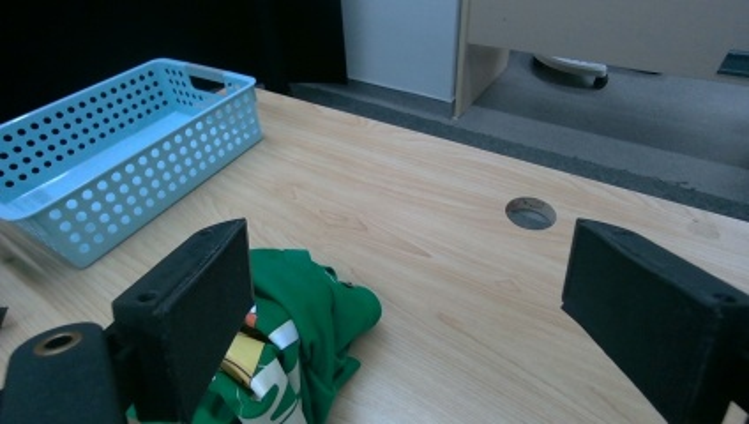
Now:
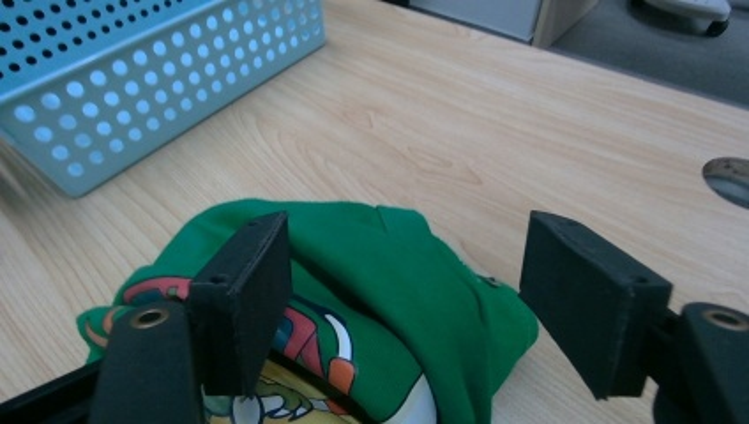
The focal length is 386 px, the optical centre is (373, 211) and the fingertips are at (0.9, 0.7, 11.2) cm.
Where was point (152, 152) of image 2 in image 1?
[137, 231]
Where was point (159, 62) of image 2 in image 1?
[142, 169]
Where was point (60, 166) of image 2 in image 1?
[74, 247]
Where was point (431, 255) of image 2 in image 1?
[307, 270]
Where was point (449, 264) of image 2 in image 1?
[317, 274]
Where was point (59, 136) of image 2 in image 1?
[75, 226]
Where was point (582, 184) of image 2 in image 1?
[431, 223]
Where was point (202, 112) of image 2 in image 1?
[172, 198]
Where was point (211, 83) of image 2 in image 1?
[178, 178]
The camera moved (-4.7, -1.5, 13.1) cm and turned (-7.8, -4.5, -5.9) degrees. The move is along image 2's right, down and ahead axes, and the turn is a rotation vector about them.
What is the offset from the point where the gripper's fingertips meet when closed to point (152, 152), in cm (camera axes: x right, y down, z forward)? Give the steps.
Match in image 1: (137, 231)
Lens distortion: small
Without the rotation = (137, 231) rotated by (7.8, 4.5, 5.9) degrees = (177, 157)
Parallax in x = 177 - 152 = 25 px
Pixels from centre = 177 - 373 = -196 px
Depth = (focal length * move right - pixels from centre * move ahead) / parallax = (386 * (-4.7) - (-196) * 13.1) / 25 = (-1814.2 - (-2567.6)) / 25 = 753.4 / 25 = 30.1 cm
Right of the camera: about -17.4 cm
Down from the camera: about -4.7 cm
From the fingertips = (right, down, depth) - fingertips = (-17.4, -4.7, 30.1) - (0.9, 0.7, 11.2) = (-18.3, -5.4, 18.9) cm
Would closing now pinch that exact spot? no
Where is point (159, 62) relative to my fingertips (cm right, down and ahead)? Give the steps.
Match in image 1: (142, 169)
Lens distortion: small
Without the rotation = (142, 169) rotated by (7.8, 4.5, 5.9) degrees = (184, 96)
Parallax in y = 96 - 62 = 34 px
Pixels from centre = 96 - 211 = -115 px
Depth = (focal length * move down - pixels from centre * move ahead) / parallax = (386 * (-1.5) - (-115) * 13.1) / 34 = (-579 - (-1506.5)) / 34 = 927.5 / 34 = 27.3 cm
Right of the camera: about -15.3 cm
Down from the camera: about -10.7 cm
From the fingertips = (right, down, depth) - fingertips = (-15.3, -10.7, 27.3) - (0.9, 0.7, 11.2) = (-16.2, -11.4, 16.1) cm
Would closing now pinch that exact spot? no
